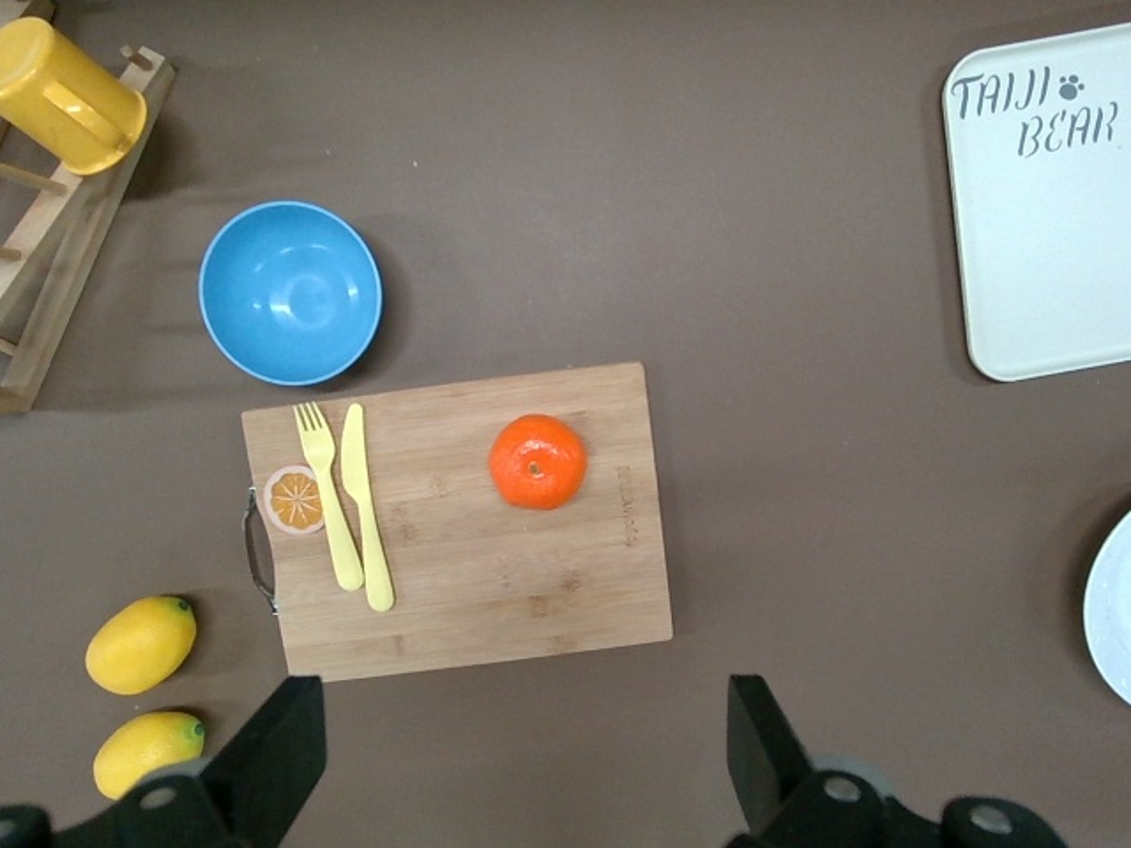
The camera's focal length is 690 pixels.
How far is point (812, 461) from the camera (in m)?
0.582
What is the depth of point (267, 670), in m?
0.593
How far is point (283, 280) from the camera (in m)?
0.546
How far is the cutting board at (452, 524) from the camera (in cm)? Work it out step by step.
True size ≈ 32.3 cm
Edge pixels: (272, 546), (658, 500)
Apparent size = sqrt((658 - 272)^2 + (546 - 500)^2) = 389 px
Depth = focal length * true size / apparent size = 690 * 32.3 / 389 = 57.3 cm
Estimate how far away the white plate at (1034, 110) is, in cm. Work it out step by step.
True size ≈ 26.7 cm
Edge pixels: (1033, 41), (1068, 370)
Apparent size = sqrt((1068 - 1033)^2 + (370 - 41)^2) = 331 px
Depth = focal length * true size / apparent size = 690 * 26.7 / 331 = 55.7 cm
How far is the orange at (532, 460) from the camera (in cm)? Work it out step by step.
True size ≈ 7.2 cm
Edge pixels: (492, 447), (582, 477)
Apparent size = sqrt((582 - 492)^2 + (477 - 447)^2) = 95 px
Depth = focal length * true size / apparent size = 690 * 7.2 / 95 = 52.3 cm
